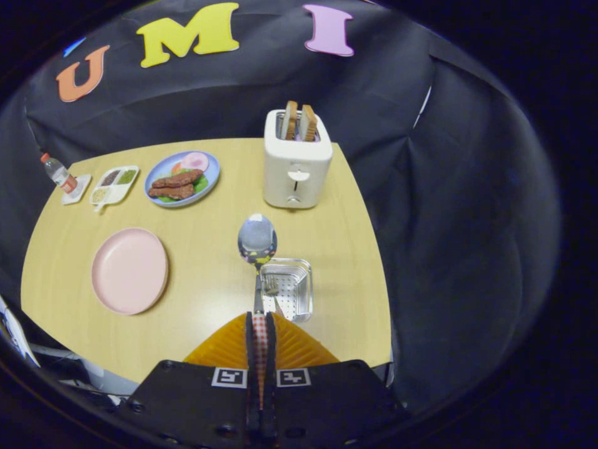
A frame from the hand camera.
the white toaster @ (297, 161) vs the spoon @ (256, 241) nearer - The spoon
the pink plate @ (129, 270) distance from viewpoint - 11.7 in
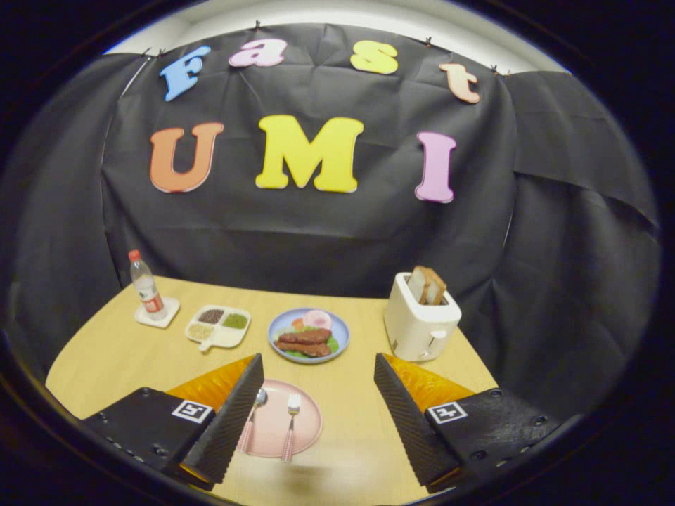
point (437, 177) vs the bottle @ (145, 287) nearer - The bottle @ (145, 287)
point (385, 119) distance from viewpoint - 26.1 in
